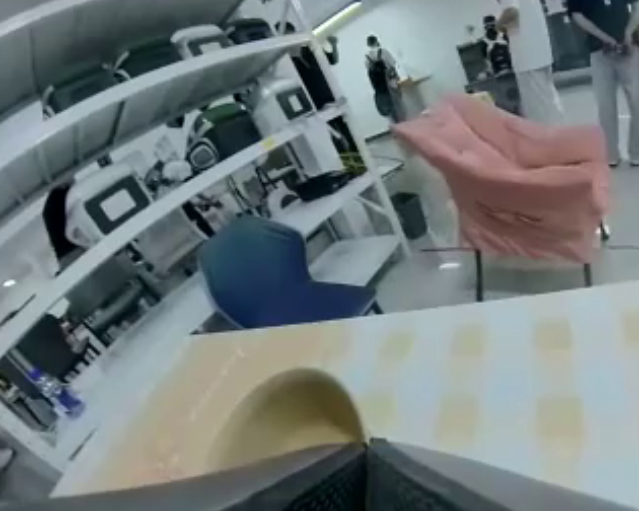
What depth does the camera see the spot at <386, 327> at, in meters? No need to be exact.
approx. 0.3 meters

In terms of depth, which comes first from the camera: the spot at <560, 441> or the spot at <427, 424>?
the spot at <560, 441>

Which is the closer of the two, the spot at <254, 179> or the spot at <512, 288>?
the spot at <512, 288>

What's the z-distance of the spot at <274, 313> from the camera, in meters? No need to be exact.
approx. 1.2 meters

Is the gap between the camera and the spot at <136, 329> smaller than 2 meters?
yes

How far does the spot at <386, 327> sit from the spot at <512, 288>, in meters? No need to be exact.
approx. 1.3 meters

